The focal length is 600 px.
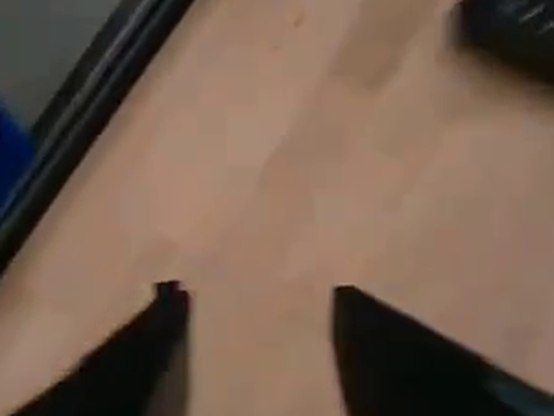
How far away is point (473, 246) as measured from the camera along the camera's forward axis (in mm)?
346

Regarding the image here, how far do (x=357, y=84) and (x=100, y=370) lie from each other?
0.361m

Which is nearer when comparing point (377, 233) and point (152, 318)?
point (152, 318)

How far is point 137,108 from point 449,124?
0.721ft

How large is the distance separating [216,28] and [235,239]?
178 mm

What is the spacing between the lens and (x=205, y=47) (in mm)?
452

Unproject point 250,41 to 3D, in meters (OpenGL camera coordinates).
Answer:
(-0.021, 0.123, -0.444)

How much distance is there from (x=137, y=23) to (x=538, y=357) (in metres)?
0.364

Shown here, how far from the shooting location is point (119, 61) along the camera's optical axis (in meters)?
0.459

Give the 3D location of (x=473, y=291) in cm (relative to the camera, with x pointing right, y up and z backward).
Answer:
(10.4, -4.5, -33.5)

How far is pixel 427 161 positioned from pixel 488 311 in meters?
0.096

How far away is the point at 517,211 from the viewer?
1.147ft

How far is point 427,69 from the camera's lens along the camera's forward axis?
0.400 meters

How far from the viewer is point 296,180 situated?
1.272 feet

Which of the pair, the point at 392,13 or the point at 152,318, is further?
the point at 392,13

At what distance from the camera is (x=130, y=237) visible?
15.50 inches

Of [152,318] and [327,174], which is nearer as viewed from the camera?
[152,318]

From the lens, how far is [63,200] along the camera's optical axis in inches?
16.50

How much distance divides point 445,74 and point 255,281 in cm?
18.0

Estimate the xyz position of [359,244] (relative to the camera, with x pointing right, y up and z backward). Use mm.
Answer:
(47, -22, -360)

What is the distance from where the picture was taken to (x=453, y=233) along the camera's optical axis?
35.1cm
